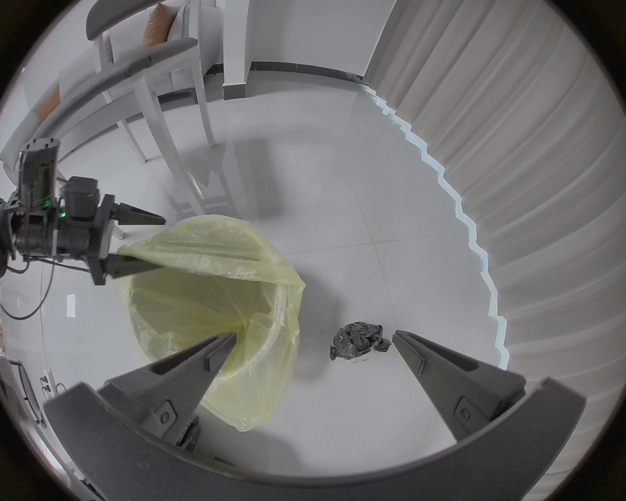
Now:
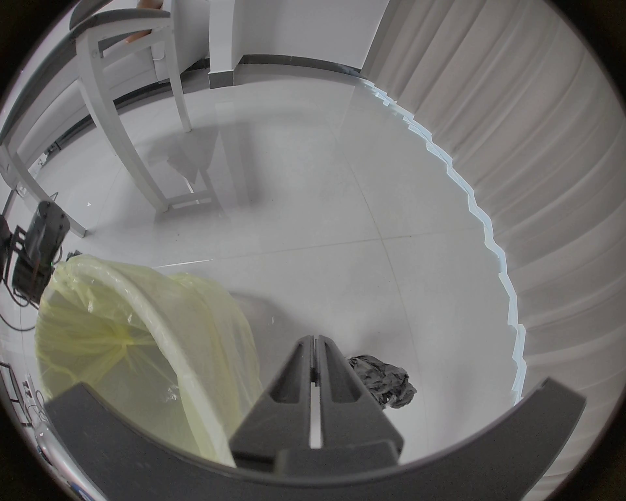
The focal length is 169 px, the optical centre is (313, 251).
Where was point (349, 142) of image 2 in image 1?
[349, 158]
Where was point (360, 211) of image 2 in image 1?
[357, 221]
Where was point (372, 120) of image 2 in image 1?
[372, 133]
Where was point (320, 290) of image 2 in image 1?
[325, 281]
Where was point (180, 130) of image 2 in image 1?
[205, 145]
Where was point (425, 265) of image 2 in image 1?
[408, 263]
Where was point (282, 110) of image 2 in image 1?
[291, 125]
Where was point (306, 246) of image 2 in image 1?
[315, 248]
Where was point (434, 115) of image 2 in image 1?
[430, 127]
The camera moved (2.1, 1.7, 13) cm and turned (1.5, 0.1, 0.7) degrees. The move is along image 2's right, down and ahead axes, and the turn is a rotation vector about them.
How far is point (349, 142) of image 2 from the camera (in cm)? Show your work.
Match in image 1: (349, 158)
Lens distortion: too large to triangulate
Estimated depth ≈ 57.6 cm
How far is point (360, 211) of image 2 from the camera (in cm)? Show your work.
Match in image 1: (357, 221)
Lens distortion: small
Corrected for the turn = (357, 221) rotated by (-1.5, -0.1, -0.7) degrees = (356, 225)
Shift in y = 225 - 211 = 14 px
Pixels from centre = 225 - 251 = -26 px
Depth = (focal length · move down - pixels from centre · move ahead) / shift = (169 · 1.7 - (-26) · 13) / 14 = (287.3 - (-338)) / 14 = 625.3 / 14 = 44.7 cm
